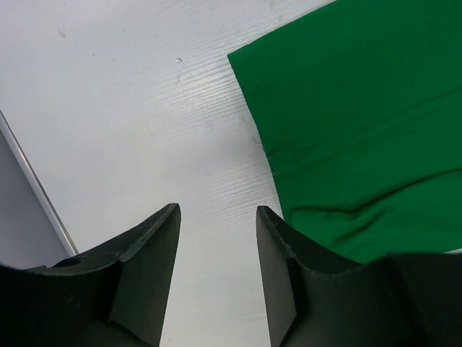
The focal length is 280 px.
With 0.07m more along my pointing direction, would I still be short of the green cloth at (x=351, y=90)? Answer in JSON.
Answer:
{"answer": true}
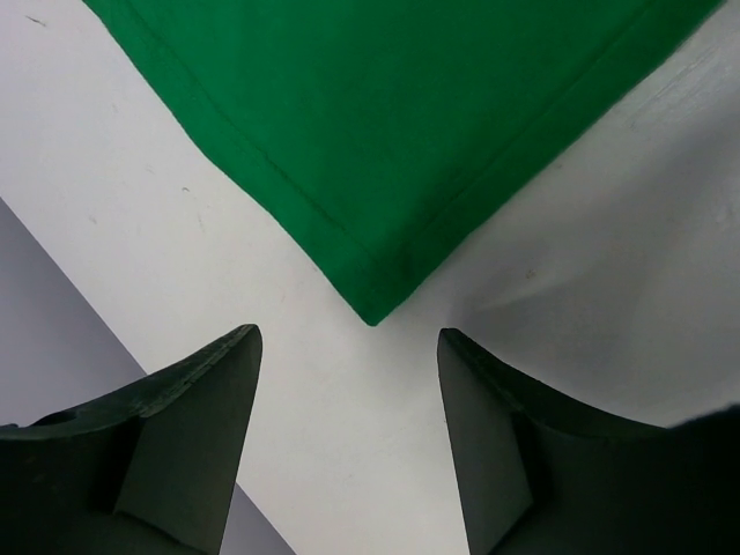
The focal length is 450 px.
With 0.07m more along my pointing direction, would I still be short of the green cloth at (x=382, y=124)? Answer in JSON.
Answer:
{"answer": false}
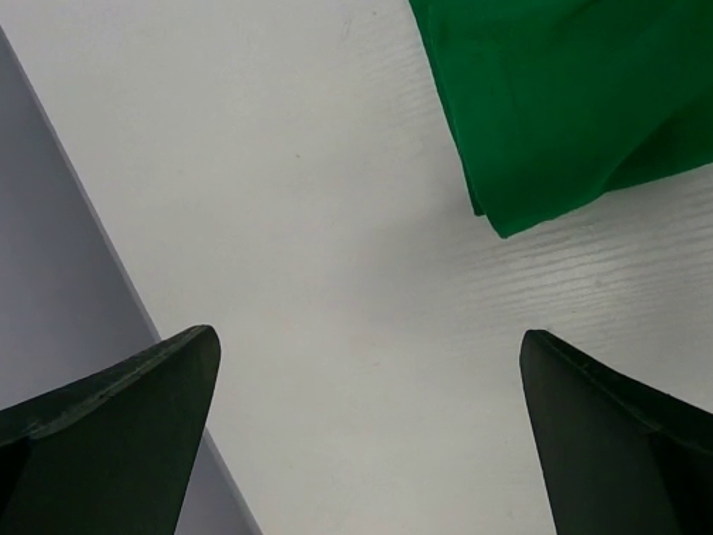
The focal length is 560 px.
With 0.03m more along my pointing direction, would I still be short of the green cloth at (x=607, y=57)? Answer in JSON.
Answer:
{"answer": true}
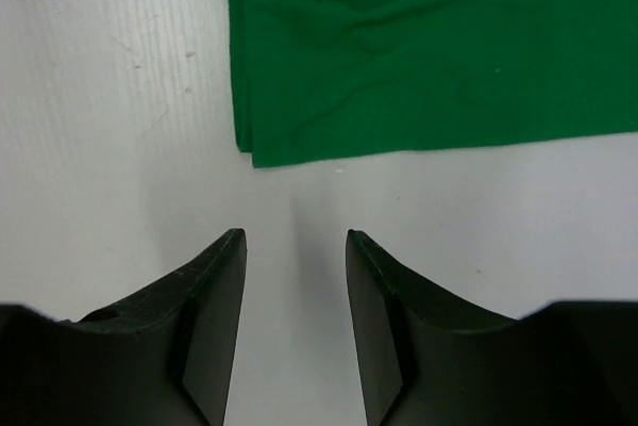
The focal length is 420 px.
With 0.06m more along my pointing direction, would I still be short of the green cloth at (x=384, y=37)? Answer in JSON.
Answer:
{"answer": true}
